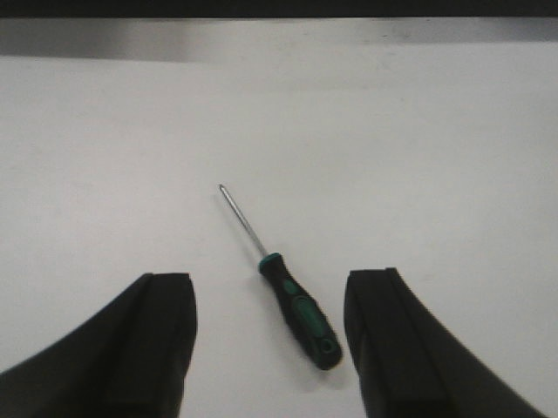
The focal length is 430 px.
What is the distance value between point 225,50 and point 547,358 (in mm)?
508

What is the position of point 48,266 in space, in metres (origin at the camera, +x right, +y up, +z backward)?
(-0.202, -0.070, -0.399)

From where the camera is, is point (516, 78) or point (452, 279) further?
point (516, 78)

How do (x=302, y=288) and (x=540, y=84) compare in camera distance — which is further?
(x=540, y=84)

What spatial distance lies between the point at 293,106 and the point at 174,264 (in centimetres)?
25.2

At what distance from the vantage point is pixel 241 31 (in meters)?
0.622

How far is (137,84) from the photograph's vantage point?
545 mm

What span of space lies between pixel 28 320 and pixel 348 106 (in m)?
0.417

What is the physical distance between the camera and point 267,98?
1.798 feet

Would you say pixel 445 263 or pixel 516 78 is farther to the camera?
pixel 516 78

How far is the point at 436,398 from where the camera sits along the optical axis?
68mm

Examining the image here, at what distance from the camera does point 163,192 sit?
1.494 ft

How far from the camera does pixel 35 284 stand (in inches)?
15.29

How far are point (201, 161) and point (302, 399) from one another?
262 mm

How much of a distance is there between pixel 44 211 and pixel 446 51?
0.565m

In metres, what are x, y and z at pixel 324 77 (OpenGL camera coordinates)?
(0.075, 0.153, -0.579)

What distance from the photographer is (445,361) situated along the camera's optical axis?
7.5 cm

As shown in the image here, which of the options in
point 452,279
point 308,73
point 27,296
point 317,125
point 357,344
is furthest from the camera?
point 308,73

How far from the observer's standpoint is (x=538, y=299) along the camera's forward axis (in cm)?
41.6

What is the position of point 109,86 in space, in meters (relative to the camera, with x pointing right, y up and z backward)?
(-0.198, 0.130, -0.539)

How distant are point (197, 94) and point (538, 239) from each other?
42.1 cm

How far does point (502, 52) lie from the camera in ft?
2.081

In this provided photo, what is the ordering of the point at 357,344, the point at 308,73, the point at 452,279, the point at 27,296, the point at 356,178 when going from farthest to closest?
1. the point at 308,73
2. the point at 356,178
3. the point at 452,279
4. the point at 27,296
5. the point at 357,344
